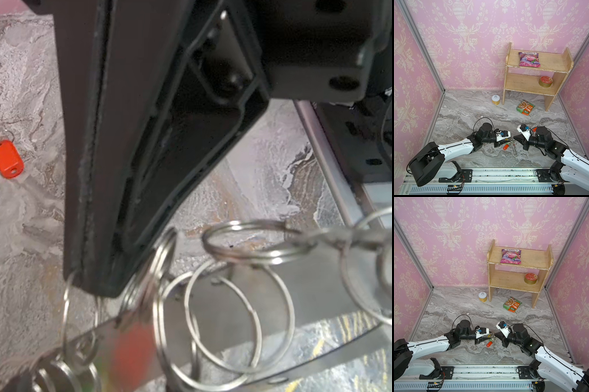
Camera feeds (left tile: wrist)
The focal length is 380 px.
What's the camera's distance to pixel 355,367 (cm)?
24.2 centimeters

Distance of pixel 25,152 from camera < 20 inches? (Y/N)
Y

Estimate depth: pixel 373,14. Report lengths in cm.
10.3 centimeters

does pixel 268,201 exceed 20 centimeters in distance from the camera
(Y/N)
Y

